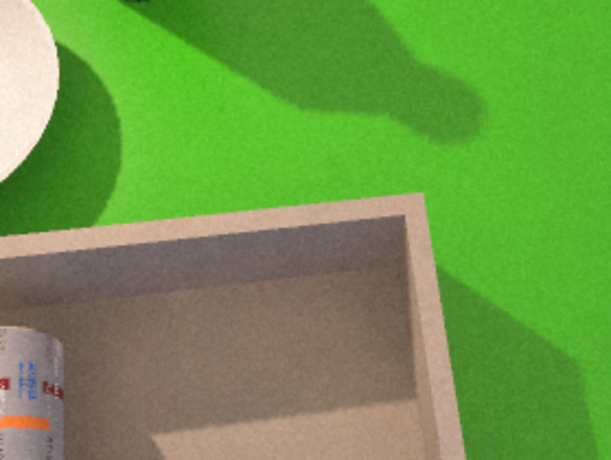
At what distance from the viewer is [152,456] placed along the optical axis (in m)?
0.40

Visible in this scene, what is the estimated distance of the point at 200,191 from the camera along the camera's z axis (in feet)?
1.50

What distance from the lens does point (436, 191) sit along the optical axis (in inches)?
17.71

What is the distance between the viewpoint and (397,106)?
1.544 ft

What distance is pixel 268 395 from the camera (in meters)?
0.41

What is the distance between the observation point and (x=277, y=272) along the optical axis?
423mm
